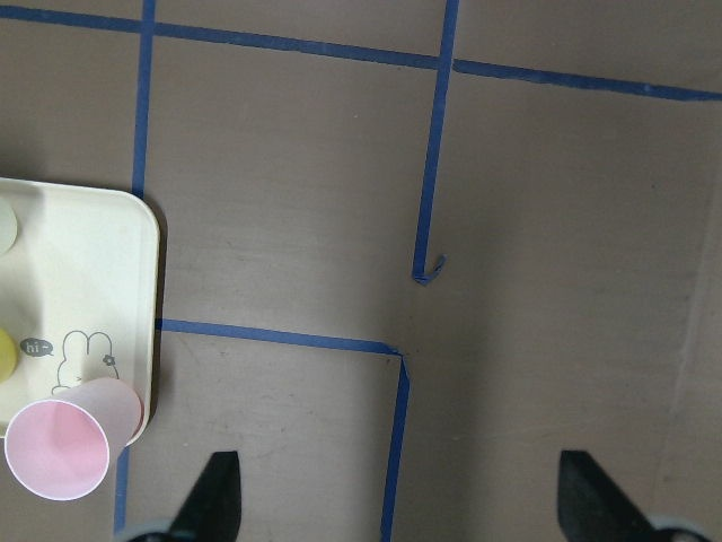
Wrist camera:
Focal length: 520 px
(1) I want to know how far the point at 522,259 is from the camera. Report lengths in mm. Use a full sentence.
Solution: The z-distance from the camera to the point at 522,259 is 444 millimetres.
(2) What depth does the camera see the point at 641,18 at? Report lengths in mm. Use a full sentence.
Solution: Seen from the camera, the point at 641,18 lies at a depth of 419 millimetres.
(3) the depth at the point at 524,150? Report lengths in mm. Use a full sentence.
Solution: Looking through the camera, the point at 524,150 is about 432 millimetres away.
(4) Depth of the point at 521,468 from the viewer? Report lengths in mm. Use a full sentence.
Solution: The camera is separated from the point at 521,468 by 468 millimetres.
